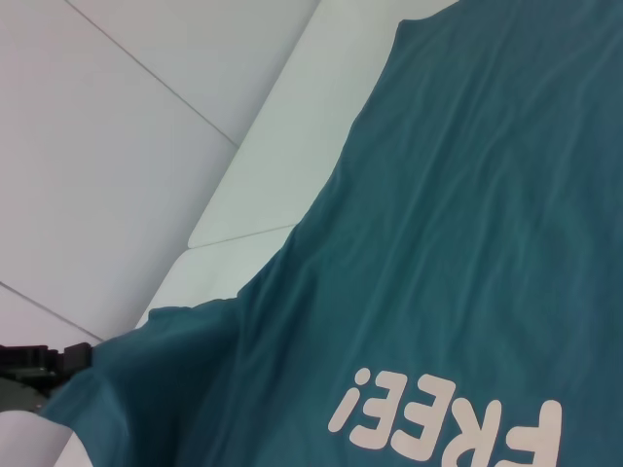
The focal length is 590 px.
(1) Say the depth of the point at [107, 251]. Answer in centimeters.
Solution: 88.0 cm
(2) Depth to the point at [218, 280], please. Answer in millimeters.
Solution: 735 mm
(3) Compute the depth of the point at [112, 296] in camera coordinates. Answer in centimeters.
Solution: 88.4 cm
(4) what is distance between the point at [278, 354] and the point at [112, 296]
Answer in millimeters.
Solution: 453 mm
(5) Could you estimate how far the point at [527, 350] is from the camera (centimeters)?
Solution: 34.4 cm
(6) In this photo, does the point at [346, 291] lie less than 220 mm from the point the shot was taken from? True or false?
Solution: false
